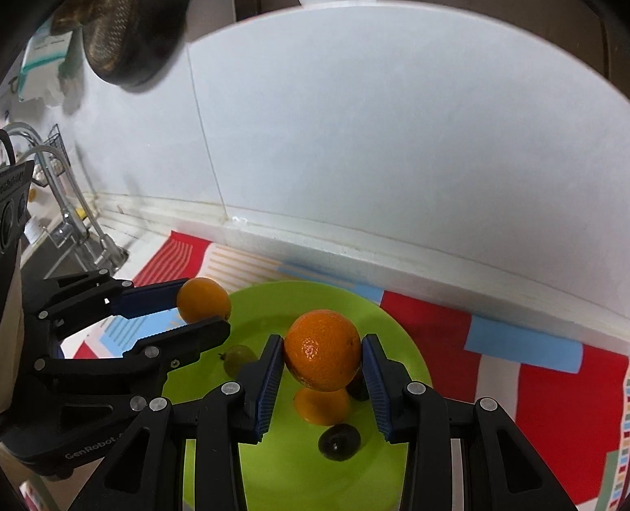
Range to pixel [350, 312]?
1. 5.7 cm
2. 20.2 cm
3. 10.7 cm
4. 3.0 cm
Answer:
2
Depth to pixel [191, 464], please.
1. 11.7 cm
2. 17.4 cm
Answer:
1
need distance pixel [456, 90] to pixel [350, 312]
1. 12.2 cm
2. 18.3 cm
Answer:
2
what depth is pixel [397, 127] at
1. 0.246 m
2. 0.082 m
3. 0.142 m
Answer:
3
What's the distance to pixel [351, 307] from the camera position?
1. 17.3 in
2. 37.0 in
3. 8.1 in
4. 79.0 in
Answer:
3
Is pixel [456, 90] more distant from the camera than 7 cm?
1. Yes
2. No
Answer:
1
